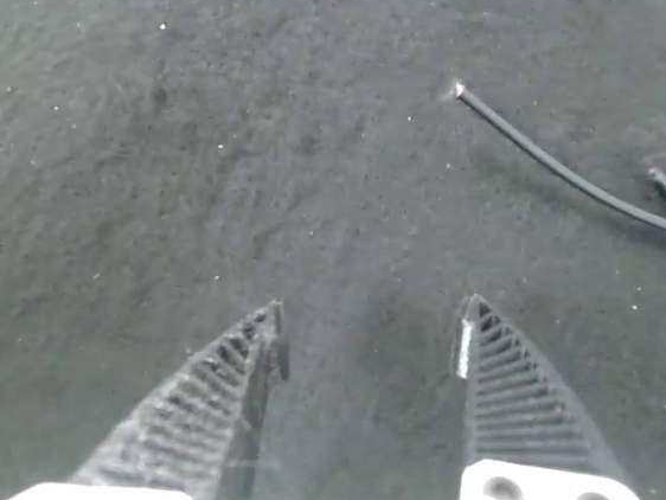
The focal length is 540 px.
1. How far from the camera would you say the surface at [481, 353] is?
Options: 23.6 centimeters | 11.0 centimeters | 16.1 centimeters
11.0 centimeters
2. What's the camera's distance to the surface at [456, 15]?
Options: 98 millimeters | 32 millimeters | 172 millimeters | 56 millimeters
172 millimeters
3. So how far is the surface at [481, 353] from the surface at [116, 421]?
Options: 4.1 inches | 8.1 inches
4.1 inches
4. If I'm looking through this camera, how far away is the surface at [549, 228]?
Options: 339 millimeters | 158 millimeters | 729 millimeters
158 millimeters
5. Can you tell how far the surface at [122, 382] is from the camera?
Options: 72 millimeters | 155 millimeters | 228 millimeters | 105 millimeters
155 millimeters
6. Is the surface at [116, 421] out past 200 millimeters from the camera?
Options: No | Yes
No
